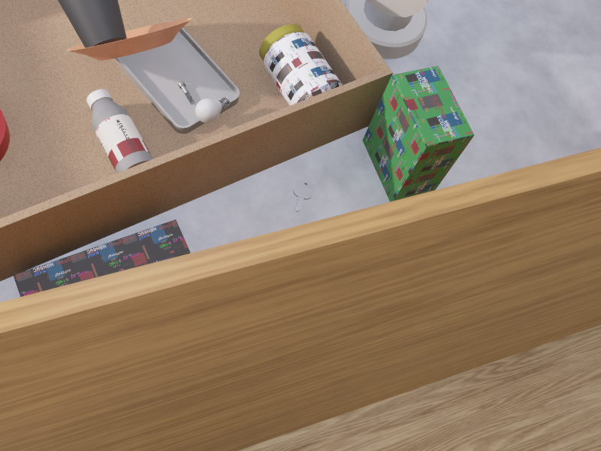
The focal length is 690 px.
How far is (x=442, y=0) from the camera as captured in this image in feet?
3.588

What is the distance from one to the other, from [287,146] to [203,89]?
0.153 meters

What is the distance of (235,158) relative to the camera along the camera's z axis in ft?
2.733

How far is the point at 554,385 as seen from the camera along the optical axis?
1.733 m

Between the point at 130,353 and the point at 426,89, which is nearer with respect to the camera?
the point at 130,353

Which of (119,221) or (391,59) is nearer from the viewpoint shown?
(119,221)

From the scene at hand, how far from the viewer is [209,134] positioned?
914mm

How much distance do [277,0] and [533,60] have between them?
40.5cm

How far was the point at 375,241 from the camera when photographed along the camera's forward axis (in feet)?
1.709

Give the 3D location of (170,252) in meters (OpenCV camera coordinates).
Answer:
(-0.150, 0.031, 0.798)

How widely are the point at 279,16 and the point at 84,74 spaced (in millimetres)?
295

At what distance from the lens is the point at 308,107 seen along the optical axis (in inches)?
32.27

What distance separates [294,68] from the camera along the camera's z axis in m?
0.898

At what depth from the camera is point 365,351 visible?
94.4 centimetres

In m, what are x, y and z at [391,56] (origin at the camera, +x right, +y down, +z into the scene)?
(0.133, -0.248, 1.014)

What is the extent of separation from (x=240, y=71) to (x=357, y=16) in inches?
7.61

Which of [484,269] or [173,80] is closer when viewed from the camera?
[484,269]

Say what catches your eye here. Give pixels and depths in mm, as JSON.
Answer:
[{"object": "tray", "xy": [176, 68], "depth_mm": 946}, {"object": "jar", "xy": [296, 65], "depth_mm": 898}, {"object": "box", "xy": [416, 133], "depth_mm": 802}, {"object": "bottle", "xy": [116, 132], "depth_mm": 838}]
